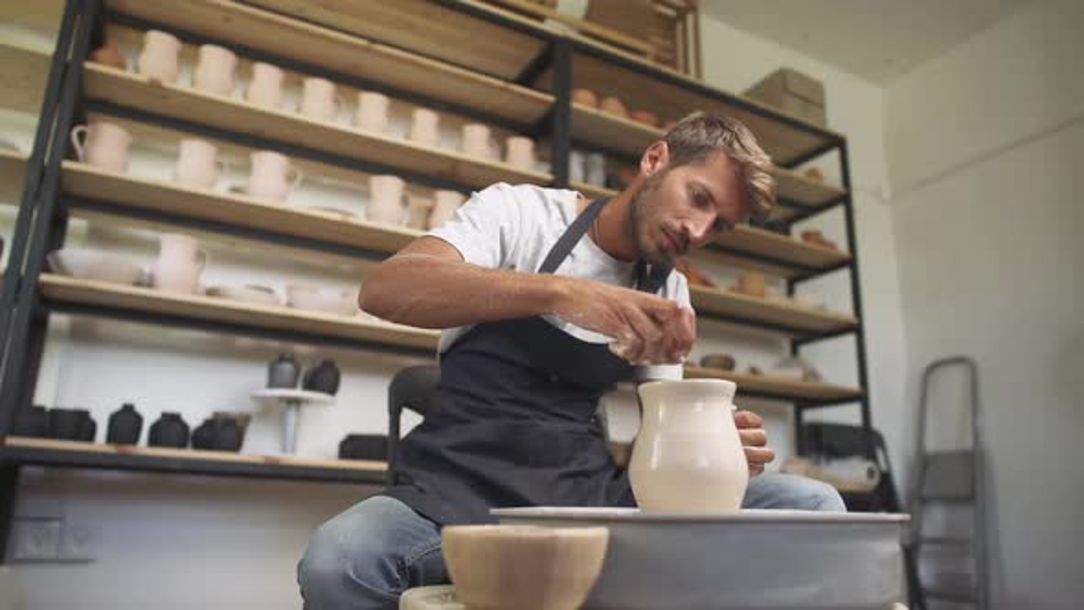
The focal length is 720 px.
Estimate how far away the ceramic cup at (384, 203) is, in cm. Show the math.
Edge pixels: (386, 175), (386, 224)
True size ≈ 15.8 cm
Apparent size = 224 - 175 = 49 px
Distance from the camera = focal length * true size / apparent size = 720 * 15.8 / 49 = 232.2 cm
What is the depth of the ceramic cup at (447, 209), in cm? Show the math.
Edge pixels: (438, 189), (438, 226)
True size ≈ 12.0 cm
Apparent size = 226 - 189 = 37 px
Distance from the camera = focal length * true size / apparent size = 720 * 12.0 / 37 = 233.5 cm
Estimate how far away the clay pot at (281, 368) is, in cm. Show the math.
Edge pixels: (283, 352), (283, 388)
True size ≈ 10.7 cm
Apparent size = 388 - 352 = 36 px
Distance from the camera = focal length * true size / apparent size = 720 * 10.7 / 36 = 214.0 cm
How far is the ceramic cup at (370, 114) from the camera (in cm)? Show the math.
Edge pixels: (372, 92), (372, 131)
True size ≈ 13.2 cm
Apparent size = 131 - 92 = 39 px
Distance from the camera = focal length * true size / apparent size = 720 * 13.2 / 39 = 243.7 cm
